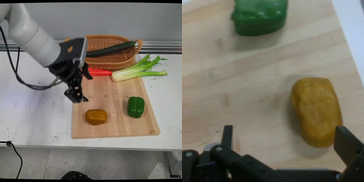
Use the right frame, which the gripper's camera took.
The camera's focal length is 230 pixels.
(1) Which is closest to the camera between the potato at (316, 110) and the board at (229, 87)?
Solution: The potato
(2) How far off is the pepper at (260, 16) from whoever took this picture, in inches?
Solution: Roughly 13.0 in
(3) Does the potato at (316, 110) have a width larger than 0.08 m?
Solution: Nope
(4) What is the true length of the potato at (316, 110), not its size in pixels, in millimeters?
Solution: Roughly 95 mm
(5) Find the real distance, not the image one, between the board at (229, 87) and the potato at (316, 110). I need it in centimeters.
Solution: Roughly 14.3 cm
